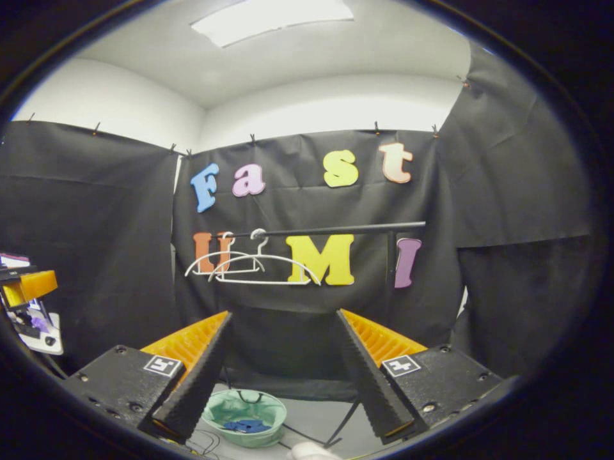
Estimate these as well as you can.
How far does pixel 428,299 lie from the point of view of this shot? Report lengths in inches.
22.7
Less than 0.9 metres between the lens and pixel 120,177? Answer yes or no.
yes
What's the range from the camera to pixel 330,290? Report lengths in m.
0.651
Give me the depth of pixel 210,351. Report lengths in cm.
8.4
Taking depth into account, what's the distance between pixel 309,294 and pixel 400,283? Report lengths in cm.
30.1
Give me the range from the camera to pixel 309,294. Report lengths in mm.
663
